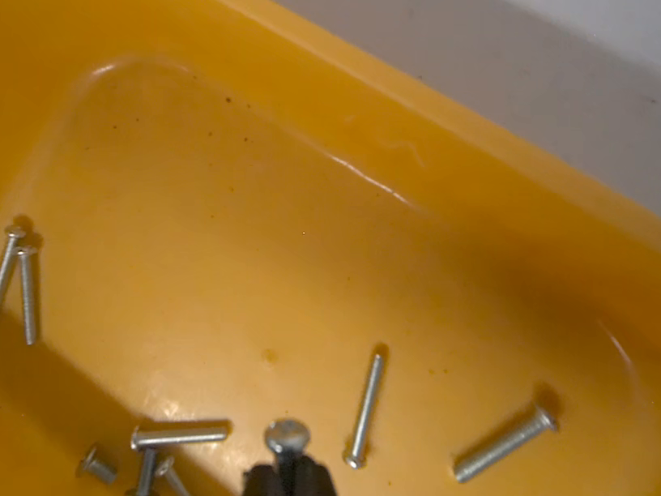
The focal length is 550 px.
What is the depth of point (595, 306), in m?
0.16
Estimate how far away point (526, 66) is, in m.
0.17
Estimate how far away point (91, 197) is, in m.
0.20
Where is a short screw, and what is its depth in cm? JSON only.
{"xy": [523, 431], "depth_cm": 16.2}
